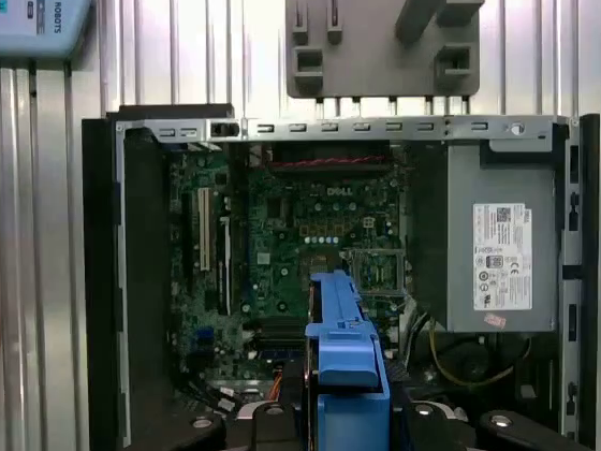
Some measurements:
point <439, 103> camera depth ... 0.457 meters
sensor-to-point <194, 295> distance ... 0.458 meters
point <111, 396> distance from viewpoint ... 0.305 meters
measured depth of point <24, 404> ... 0.493 meters
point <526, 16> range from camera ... 0.451 meters
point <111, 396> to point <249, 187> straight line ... 0.233 meters
